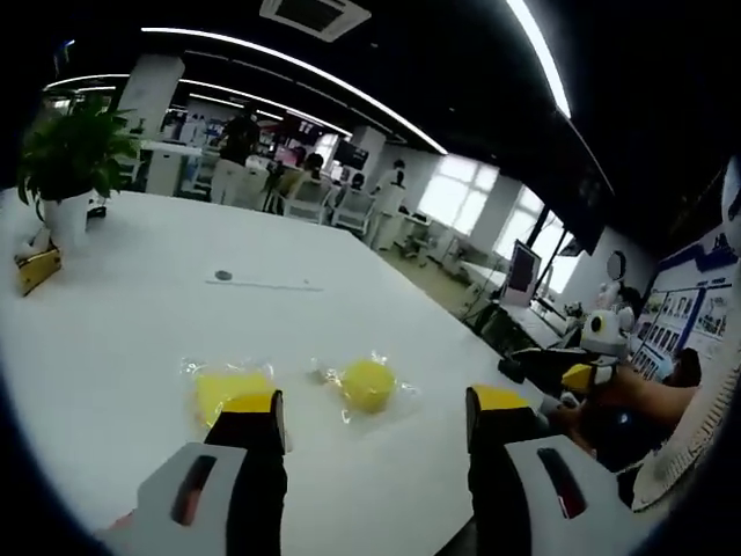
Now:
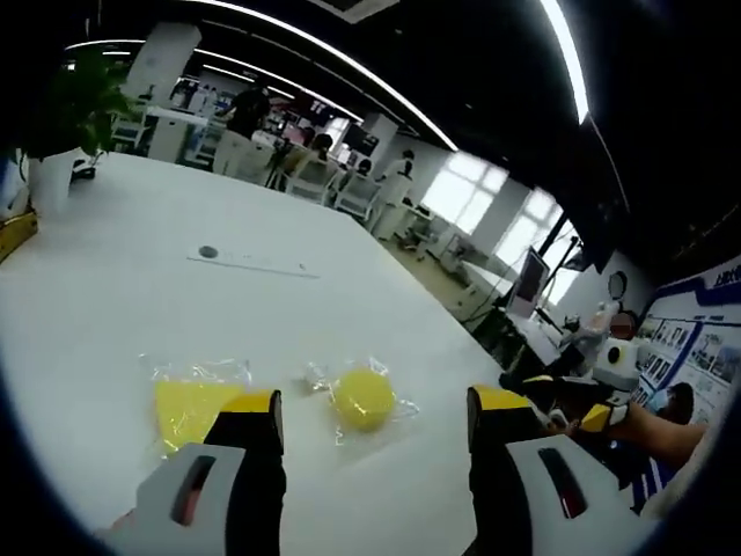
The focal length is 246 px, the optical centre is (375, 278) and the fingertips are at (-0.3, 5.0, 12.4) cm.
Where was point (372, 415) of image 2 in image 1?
[376, 398]
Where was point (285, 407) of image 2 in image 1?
[292, 401]
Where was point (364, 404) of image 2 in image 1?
[367, 387]
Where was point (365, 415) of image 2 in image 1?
[371, 397]
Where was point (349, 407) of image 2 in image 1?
[355, 392]
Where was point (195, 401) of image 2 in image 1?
[229, 386]
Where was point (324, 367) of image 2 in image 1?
[331, 360]
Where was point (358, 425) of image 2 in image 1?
[364, 407]
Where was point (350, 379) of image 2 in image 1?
[354, 369]
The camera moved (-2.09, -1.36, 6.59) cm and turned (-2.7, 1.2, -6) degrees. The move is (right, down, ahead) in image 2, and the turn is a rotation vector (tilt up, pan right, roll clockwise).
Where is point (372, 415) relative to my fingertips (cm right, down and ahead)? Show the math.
Match in image 1: (376, 398)
Lens distortion: too large to triangulate
Depth by eye ≈ 25.5 cm
Right of the camera ≈ -0.3 cm
Down from the camera ≈ 16.0 cm
From the fingertips = (right, down, depth) - fingertips = (-0.3, 16.0, 25.5) - (-0.3, 5.0, 12.4) = (0.0, 11.0, 13.1) cm
Between the fingers? no
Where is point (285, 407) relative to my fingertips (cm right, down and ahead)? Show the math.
Match in image 1: (292, 401)
Lens distortion: too large to triangulate
Depth by eye ≈ 23.9 cm
Right of the camera ≈ -10.2 cm
Down from the camera ≈ 14.7 cm
From the fingertips = (right, down, depth) - fingertips = (-10.2, 14.7, 23.9) - (-0.3, 5.0, 12.4) = (-9.9, 9.7, 11.5) cm
Between the fingers? no
